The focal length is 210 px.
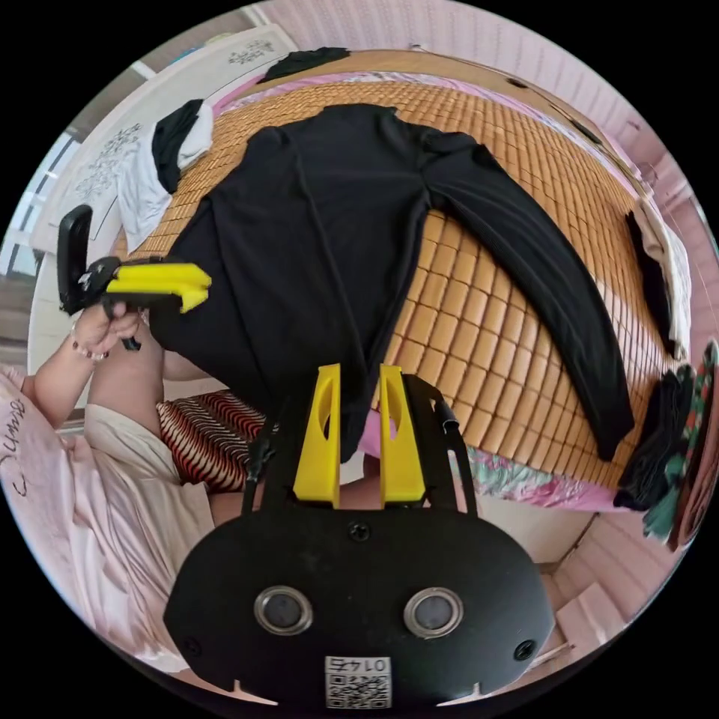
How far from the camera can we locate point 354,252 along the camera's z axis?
0.21 m

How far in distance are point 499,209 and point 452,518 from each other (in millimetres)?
304

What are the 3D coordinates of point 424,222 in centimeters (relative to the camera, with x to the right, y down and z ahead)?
(7.2, -16.2, 19.9)

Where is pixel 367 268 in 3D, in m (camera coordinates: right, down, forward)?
(0.007, -0.101, 0.206)

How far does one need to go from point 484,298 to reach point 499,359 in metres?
0.07

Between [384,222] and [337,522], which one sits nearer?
[337,522]

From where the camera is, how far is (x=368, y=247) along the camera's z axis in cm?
20.6

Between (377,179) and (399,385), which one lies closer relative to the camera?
(399,385)

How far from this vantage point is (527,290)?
0.588ft

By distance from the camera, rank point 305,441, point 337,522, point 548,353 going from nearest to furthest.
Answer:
1. point 337,522
2. point 305,441
3. point 548,353

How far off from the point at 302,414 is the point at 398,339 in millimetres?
145

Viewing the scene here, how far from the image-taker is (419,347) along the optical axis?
8.00 inches

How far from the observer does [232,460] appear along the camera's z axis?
0.829 ft

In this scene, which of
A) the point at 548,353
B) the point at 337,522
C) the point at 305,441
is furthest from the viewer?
the point at 548,353

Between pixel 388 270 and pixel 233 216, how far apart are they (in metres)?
0.26

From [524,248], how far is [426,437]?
0.836 feet

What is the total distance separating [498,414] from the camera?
0.618 feet

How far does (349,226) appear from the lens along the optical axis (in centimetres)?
21.1

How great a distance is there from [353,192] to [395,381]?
0.820ft

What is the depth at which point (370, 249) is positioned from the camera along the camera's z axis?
20.6 cm

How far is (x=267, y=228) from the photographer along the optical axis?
0.23m

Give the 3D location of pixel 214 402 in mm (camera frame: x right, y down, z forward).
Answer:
(-288, 73, 352)
